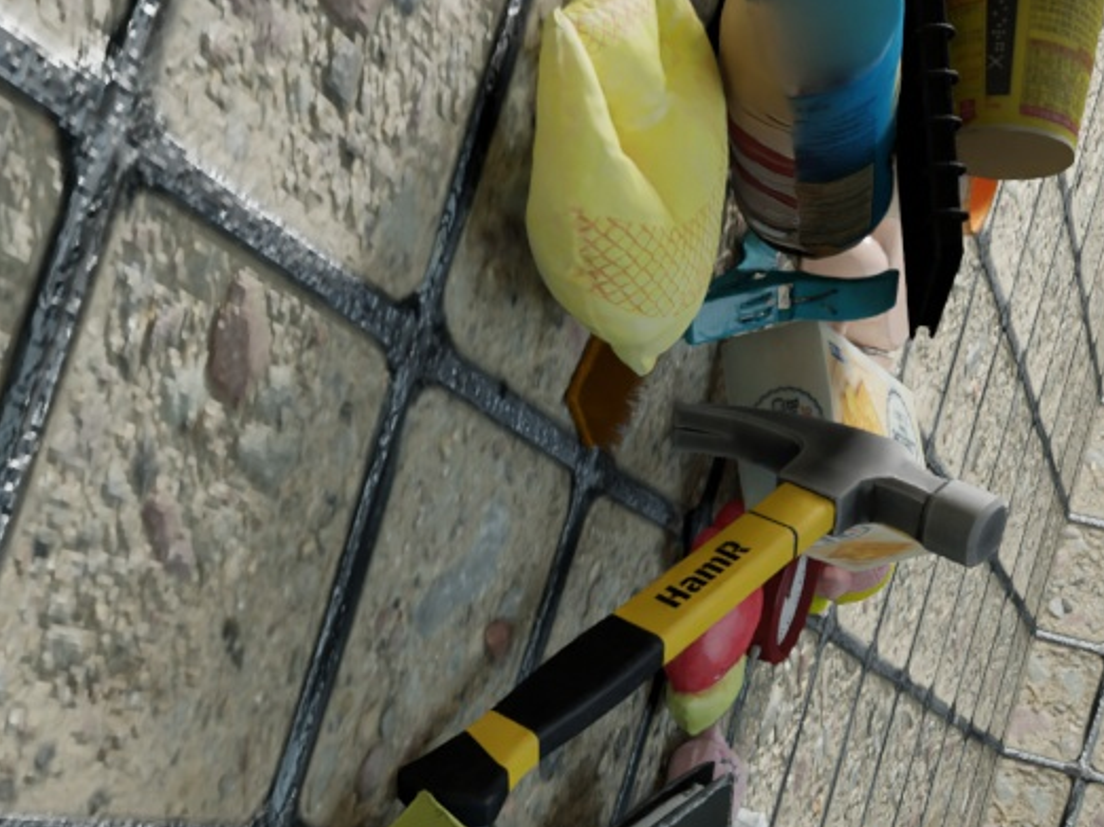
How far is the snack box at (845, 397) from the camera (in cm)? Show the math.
Opposite edges: (825, 323), (825, 562)
Physical size: about 13.3 cm
Size in pixels = 562 - 323 = 239 px
Focal length: about 1940 px
Distance = focal length * physical size / size in pixels = 1940 * 13.3 / 239 = 108.0 cm
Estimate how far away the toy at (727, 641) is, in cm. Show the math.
Opposite edges: (742, 504), (687, 736)
Physical size: about 12.8 cm
Size in pixels = sqrt((742 - 687)^2 + (736 - 504)^2) = 238 px
Distance = focal length * physical size / size in pixels = 1940 * 12.8 / 238 = 104.3 cm
